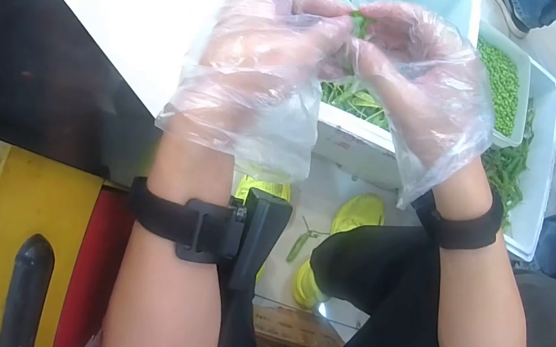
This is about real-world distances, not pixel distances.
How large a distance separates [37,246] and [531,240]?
2.963 ft

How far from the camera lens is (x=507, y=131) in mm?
723

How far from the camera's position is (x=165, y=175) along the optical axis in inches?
7.41

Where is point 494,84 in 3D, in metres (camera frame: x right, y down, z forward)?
(0.525, -0.221, 0.728)

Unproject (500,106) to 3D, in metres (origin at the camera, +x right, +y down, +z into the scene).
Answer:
(0.535, -0.169, 0.725)

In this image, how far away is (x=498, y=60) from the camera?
2.482 ft

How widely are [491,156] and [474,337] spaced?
2.200 feet

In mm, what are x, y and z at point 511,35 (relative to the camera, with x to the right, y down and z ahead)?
(762, -458, 911)

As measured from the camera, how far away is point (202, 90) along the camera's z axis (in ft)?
0.569

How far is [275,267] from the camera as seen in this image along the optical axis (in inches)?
30.00

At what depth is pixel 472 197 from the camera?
21.8cm

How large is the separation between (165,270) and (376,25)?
213 millimetres

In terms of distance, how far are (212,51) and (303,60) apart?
0.163ft

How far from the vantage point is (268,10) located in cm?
18.7

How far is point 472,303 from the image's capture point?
23.2 centimetres

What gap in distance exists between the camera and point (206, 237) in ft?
0.662
